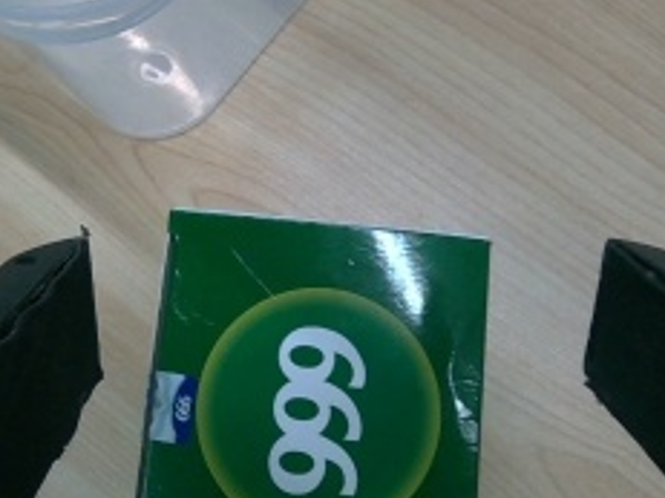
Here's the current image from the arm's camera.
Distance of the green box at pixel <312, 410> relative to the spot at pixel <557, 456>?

11.6 cm

